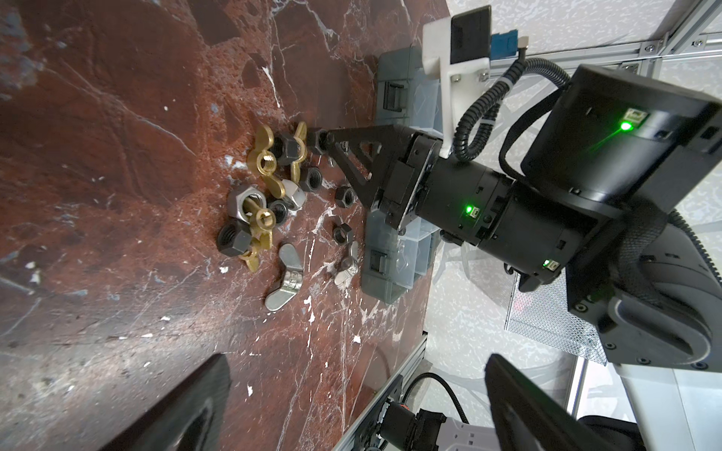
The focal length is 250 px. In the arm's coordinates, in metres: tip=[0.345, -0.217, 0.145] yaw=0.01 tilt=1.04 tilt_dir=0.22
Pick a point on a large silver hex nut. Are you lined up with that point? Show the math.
Large silver hex nut: pixel (294, 198)
Where the gripper would land if lowered vertically: (182, 278)
Error right in the image: about 0.074 m
Error up in the image: about 0.038 m
Image right, in the arm's axes = (cos(yaw), sin(yaw)) = (cos(0.01), sin(0.01)) = (1.000, 0.010)
Image up, in the arm's axes = (-sin(yaw), cos(yaw)) = (-0.010, 1.000)
Move = error right * image right + error up * image up = 0.074 * (1.000, 0.010) + 0.038 * (-0.010, 1.000) = (0.074, 0.039) m
Target = tip + move = (0.345, -0.217) + (0.074, 0.039) = (0.419, -0.178) m
Distance to move = sqrt(0.074^2 + 0.039^2) = 0.084 m
Lined up (within 0.02 m)? 0.084 >= 0.02, so no
